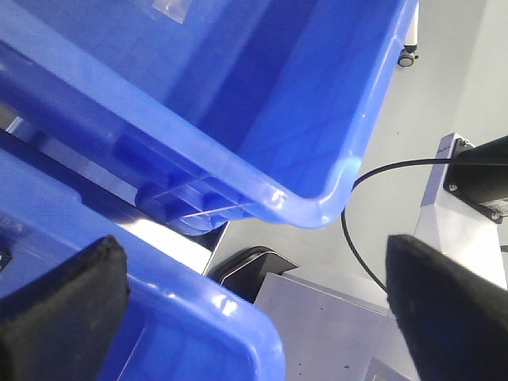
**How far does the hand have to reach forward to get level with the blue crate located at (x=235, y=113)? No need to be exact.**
Around 11 in

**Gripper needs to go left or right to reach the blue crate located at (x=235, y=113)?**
Left

